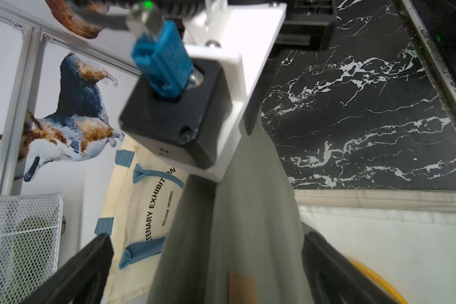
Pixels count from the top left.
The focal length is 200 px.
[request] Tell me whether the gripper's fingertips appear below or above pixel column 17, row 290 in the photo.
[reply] above
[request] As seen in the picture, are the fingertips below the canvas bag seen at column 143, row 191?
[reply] yes
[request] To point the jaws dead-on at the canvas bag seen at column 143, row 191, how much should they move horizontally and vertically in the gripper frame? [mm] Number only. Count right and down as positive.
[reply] (-136, 213)
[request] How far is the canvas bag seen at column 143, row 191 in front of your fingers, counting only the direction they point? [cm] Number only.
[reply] 26.1
